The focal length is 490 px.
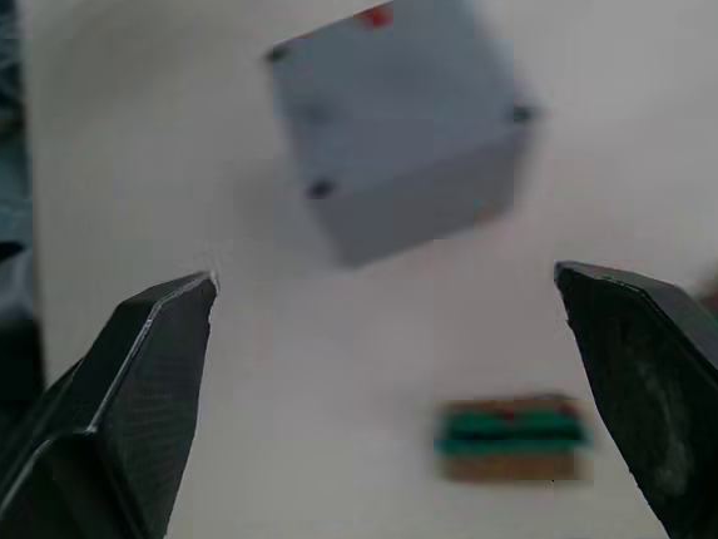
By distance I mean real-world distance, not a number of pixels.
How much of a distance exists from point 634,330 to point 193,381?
7.2 cm

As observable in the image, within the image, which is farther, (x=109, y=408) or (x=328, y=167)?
(x=328, y=167)

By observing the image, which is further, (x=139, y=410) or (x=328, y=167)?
(x=328, y=167)

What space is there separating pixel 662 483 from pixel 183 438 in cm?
7.2

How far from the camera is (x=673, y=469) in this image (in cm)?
6.8

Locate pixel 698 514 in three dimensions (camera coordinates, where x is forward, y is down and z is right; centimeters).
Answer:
(6.4, 3.2, 4.4)

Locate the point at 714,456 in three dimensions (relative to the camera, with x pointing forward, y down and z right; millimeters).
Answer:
(61, 23, 44)

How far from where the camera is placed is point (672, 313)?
0.227 feet

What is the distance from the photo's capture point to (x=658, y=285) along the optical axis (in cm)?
7.5

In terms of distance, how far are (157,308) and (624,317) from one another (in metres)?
0.07

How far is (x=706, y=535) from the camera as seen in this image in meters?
0.06

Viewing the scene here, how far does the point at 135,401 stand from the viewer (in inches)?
2.52

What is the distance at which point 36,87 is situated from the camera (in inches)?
11.82

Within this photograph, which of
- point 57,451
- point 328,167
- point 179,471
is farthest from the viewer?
point 328,167

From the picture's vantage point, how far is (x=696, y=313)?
6.9 cm

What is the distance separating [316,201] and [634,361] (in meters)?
0.11

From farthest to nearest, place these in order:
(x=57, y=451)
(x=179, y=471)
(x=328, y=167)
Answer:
(x=328, y=167), (x=179, y=471), (x=57, y=451)

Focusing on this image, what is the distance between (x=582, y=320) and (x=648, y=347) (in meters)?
0.02

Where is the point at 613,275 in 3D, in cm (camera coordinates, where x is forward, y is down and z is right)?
(8.4, 0.1, 4.4)

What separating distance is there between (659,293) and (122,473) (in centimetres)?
7.9

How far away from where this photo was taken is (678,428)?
0.07 meters

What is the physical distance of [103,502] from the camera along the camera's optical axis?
0.06 m
